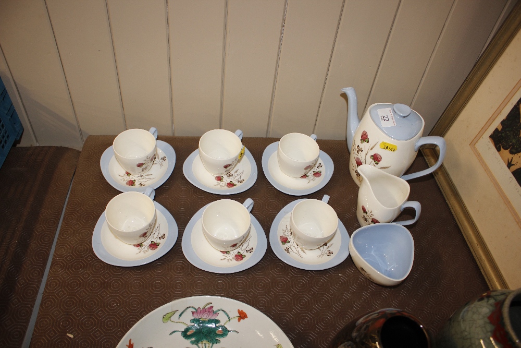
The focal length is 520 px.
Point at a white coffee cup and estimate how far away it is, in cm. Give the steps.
Position in the image: (131, 216)
Edges: (122, 241), (148, 187)
Apparent size = √((148 - 122)² + (241 - 187)²) = 60 px
Actual size ≈ 10.2 cm
Distance = focal length × actual size / apparent size = 520 × 10.2 / 60 = 88.4 cm
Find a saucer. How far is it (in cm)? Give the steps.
Position in the image: (139, 251)
Edges: (94, 251), (176, 232)
Apparent size = √((176 - 94)² + (251 - 232)²) = 84 px
Actual size ≈ 14.0 cm
Distance = focal length × actual size / apparent size = 520 × 14.0 / 84 = 86.7 cm
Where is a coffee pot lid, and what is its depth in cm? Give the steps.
Position in the image: (396, 120)
Edges: (369, 110), (421, 129)
Apparent size = √((421 - 369)² + (129 - 110)²) = 55 px
Actual size ≈ 9.5 cm
Distance = focal length × actual size / apparent size = 520 × 9.5 / 55 = 89.8 cm
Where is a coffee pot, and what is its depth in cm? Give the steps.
Position in the image: (386, 138)
Edges: (348, 122), (443, 160)
Apparent size = √((443 - 348)² + (160 - 122)²) = 102 px
Actual size ≈ 17.7 cm
Distance = focal length × actual size / apparent size = 520 × 17.7 / 102 = 90.2 cm
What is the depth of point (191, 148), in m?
1.024
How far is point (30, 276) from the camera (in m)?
0.840
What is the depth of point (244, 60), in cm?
100.0
